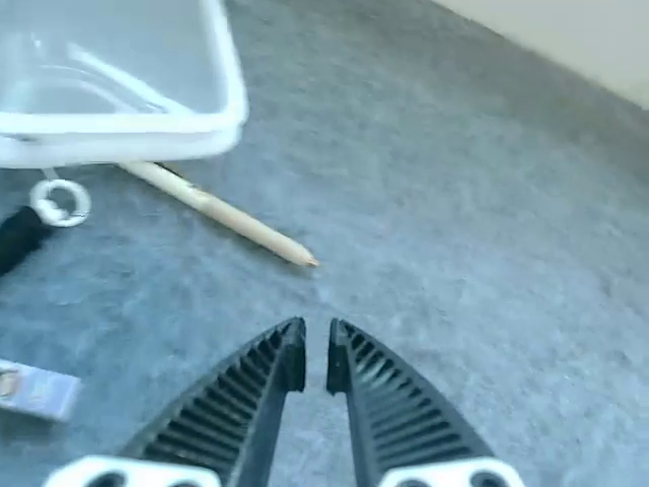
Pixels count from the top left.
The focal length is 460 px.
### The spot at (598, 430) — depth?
Approximately 26.1cm.

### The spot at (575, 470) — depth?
Approximately 24.5cm.

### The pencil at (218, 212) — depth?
Approximately 24.1cm.

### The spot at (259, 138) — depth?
Approximately 27.9cm.

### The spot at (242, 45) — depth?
Approximately 31.4cm.

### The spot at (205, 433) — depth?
Approximately 8.4cm.

